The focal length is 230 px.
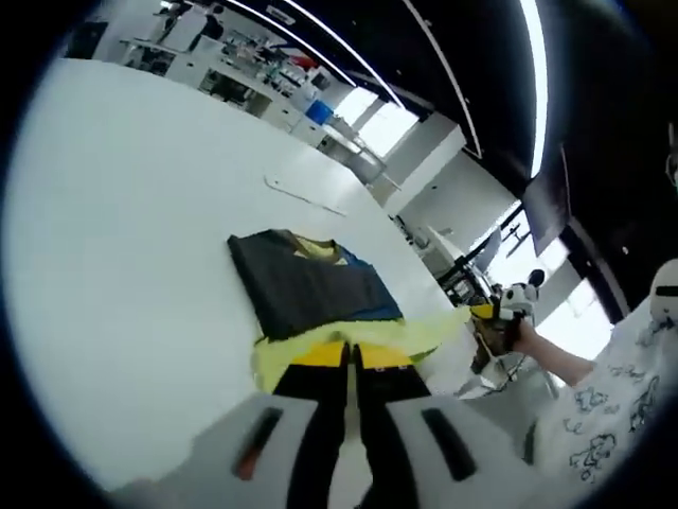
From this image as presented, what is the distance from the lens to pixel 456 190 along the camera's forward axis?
15.650 ft

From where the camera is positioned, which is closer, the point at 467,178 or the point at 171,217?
the point at 171,217

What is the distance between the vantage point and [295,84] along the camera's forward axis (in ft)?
15.71

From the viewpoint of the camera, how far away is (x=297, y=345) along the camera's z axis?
24.1 centimetres

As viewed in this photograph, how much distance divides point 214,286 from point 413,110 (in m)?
6.42

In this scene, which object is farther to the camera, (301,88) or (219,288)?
(301,88)

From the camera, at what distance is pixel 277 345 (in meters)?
0.23

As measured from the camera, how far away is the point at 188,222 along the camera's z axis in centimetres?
25.2

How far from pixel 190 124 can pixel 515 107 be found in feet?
11.88

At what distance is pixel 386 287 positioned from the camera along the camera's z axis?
510mm

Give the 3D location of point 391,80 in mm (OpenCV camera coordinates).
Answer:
(1071, -4205, 4378)

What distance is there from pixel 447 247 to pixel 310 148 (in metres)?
2.00

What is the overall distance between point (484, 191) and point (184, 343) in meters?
5.56

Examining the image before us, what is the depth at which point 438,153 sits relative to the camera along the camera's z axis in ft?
13.76

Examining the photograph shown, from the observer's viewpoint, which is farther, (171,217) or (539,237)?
(539,237)

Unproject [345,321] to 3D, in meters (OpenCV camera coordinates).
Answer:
(-0.004, 0.113, 0.328)

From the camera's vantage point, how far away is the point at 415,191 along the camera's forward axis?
15.662 feet

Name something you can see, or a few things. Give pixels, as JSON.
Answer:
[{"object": "yellow garment", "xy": [424, 341]}]
